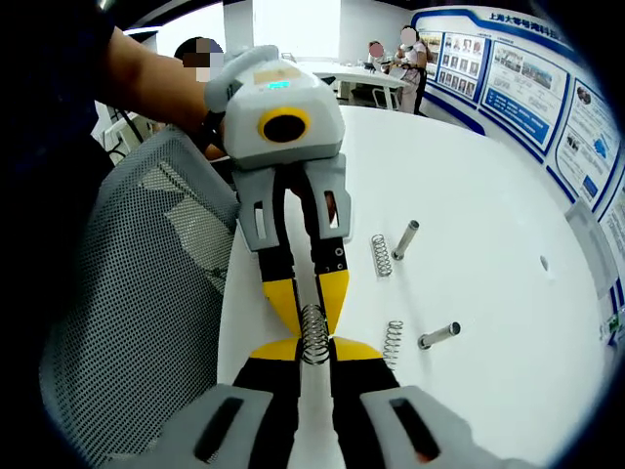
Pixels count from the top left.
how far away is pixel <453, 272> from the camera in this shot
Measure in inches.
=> 8.9 in
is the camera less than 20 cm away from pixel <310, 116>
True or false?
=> true
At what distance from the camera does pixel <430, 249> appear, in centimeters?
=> 24.6 cm
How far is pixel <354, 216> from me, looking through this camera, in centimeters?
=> 27.9 cm
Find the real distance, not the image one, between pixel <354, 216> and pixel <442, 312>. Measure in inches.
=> 6.7 in
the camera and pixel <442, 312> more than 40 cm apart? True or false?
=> false
